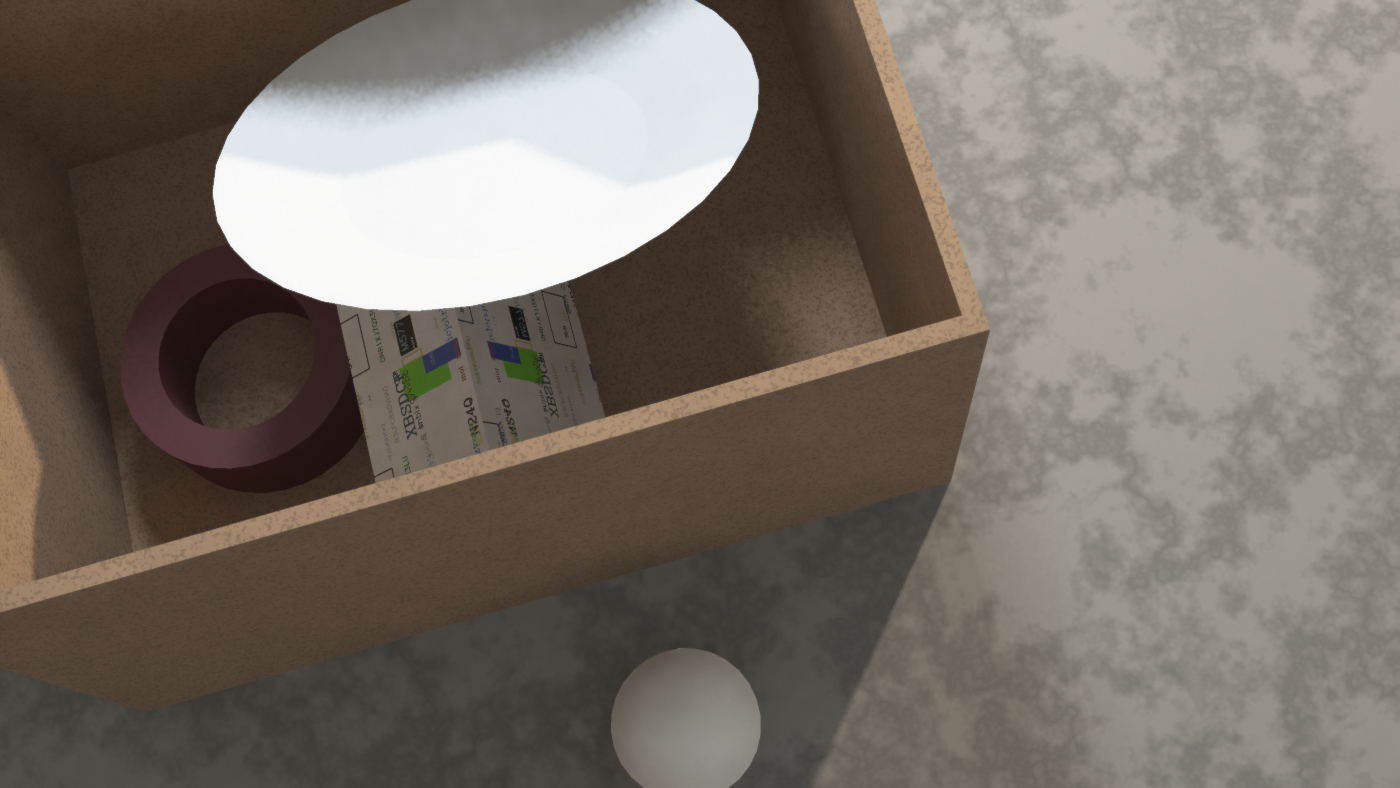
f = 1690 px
How far away from the viewer does the point at (1229, 569) sit?
Answer: 31.0 inches
Who's closer to the camera, the point at (67, 173) or the plate at pixel (483, 147)?
Answer: the plate at pixel (483, 147)
How far is the plate at pixel (483, 147) to the ball at pixel (686, 721)?
Answer: 10.3 inches
How far does the camera sit from the ball at pixel (686, 721)?
Answer: 28.4 inches
Depth check: is the point at (802, 212) in front of the point at (374, 145) from the camera's point of view? True or false?
Answer: false
From the camera's point of view, how much farther is the point at (987, 527) than the point at (333, 290)?
Answer: 6.1 inches
Measure the straight-line distance from the point at (987, 527) to the point at (802, 212).
Answer: 7.2 inches
dist the point at (374, 145) to the point at (1229, 569)?
Answer: 17.2 inches
